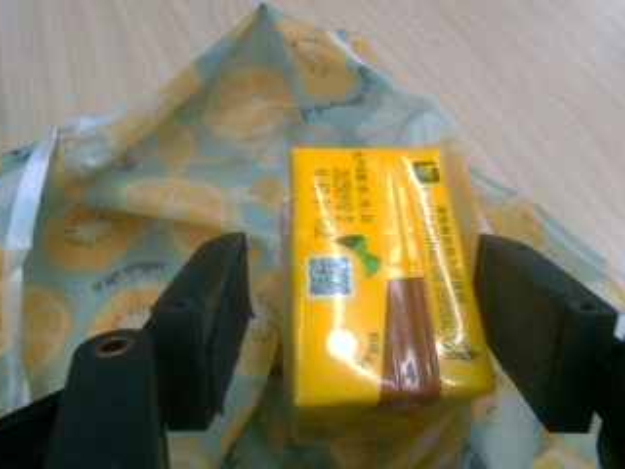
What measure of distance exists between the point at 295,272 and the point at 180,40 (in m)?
0.270

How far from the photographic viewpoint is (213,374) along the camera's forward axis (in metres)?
0.072

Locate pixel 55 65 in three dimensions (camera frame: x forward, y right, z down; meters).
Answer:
(0.285, -0.171, -0.113)

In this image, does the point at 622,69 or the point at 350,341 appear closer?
the point at 350,341

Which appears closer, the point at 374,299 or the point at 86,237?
the point at 374,299

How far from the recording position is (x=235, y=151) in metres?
0.204

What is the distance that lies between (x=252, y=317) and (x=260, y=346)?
0.43 inches

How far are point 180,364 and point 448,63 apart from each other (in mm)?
297

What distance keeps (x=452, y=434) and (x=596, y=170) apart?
0.223 m

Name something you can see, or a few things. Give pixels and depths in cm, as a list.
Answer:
- light wooden table [592,108]: 28.4 cm
- yellow plastic-wrapped rectangular pack [377,284]: 9.2 cm

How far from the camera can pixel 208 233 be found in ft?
0.674

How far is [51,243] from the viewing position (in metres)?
0.214

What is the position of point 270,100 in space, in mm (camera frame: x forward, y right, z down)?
(198, -19, -62)

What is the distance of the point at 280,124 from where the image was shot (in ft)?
0.646

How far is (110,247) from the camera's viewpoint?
0.705ft

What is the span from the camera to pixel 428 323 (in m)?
0.089

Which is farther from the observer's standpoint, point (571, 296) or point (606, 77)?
point (606, 77)

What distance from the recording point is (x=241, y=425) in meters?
0.134
